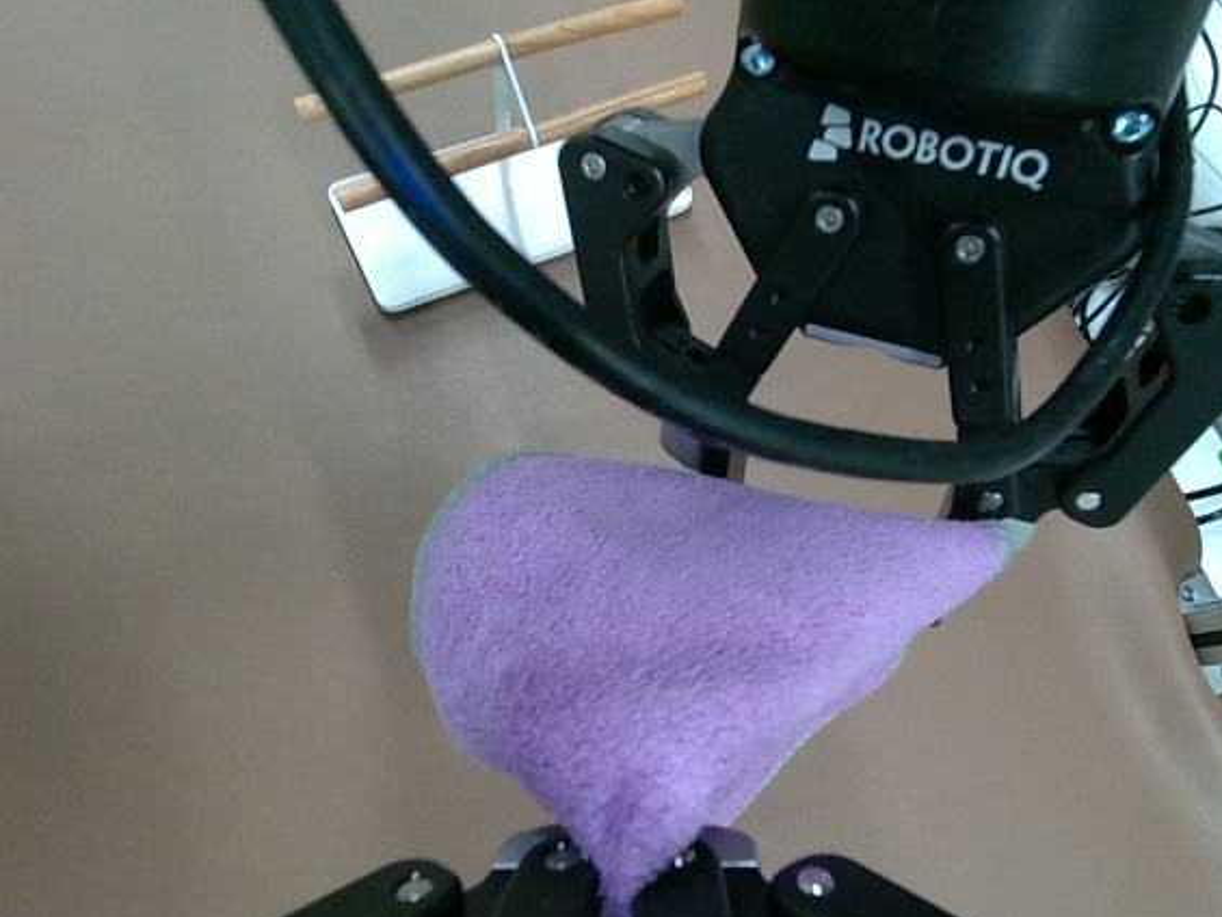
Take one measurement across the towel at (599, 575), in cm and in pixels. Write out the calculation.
True size ≈ 7.3 cm
Edge pixels: (483, 473), (795, 748)
Size in the image = √((795 - 483)² + (748 - 473)²) = 416 px
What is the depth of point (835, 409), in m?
0.60
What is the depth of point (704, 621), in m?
0.13
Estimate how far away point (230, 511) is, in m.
0.51
